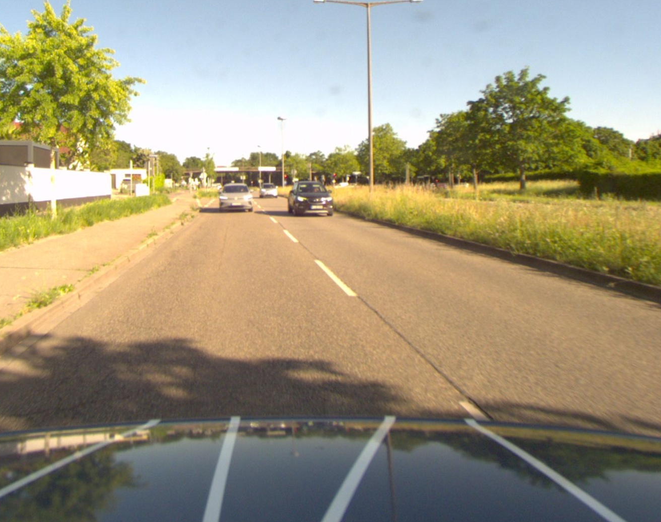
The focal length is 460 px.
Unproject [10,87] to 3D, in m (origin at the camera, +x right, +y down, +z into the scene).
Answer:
(-8.94, -4.75, 10.76)

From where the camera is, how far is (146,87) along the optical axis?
12.9m

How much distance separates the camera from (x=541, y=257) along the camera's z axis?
9.35 meters

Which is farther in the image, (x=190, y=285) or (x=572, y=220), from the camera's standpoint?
(x=572, y=220)

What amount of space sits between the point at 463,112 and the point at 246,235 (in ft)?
160

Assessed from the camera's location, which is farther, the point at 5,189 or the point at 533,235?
the point at 5,189

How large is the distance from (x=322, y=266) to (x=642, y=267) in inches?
192

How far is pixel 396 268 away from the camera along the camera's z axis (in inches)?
371

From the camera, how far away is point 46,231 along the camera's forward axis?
1092 cm

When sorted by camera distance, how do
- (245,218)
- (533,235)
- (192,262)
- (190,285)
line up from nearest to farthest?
(190,285) → (192,262) → (533,235) → (245,218)

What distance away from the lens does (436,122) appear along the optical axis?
66762 mm

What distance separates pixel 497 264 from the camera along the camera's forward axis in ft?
33.4

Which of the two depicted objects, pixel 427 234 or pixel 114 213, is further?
pixel 114 213

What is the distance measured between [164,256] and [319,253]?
12.0 feet

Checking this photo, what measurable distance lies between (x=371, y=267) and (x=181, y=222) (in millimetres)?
10880

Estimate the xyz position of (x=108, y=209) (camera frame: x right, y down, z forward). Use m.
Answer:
(-8.51, -1.83, 16.10)

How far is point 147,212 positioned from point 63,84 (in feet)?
33.3

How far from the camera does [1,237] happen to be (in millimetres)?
8564

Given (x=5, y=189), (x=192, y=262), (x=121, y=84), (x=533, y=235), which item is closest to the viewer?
(x=192, y=262)

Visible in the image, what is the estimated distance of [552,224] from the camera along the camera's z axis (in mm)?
10135

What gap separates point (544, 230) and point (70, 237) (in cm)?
1118

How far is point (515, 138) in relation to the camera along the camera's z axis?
48.9m

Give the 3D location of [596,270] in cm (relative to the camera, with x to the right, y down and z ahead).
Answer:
(402, 6, 832)
